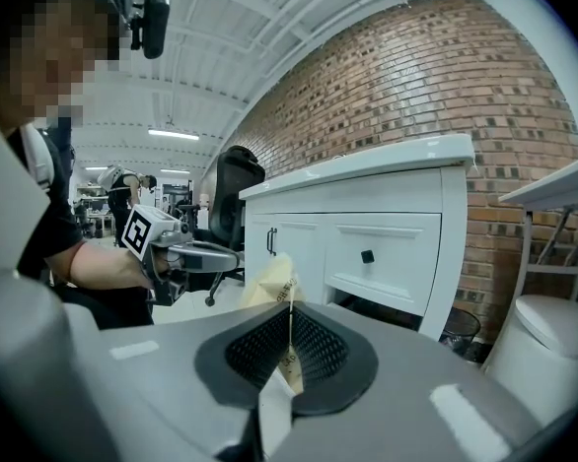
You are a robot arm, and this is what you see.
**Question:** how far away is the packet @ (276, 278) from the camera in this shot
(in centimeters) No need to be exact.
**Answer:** 12 centimeters

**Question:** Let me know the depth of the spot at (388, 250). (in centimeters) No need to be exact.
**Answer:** 30 centimeters

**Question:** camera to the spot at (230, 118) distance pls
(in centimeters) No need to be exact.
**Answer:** 269 centimeters

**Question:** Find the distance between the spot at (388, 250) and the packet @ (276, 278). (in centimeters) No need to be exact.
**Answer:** 30 centimeters

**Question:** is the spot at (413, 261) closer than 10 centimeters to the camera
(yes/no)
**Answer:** no

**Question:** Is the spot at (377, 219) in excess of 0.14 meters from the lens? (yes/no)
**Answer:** yes

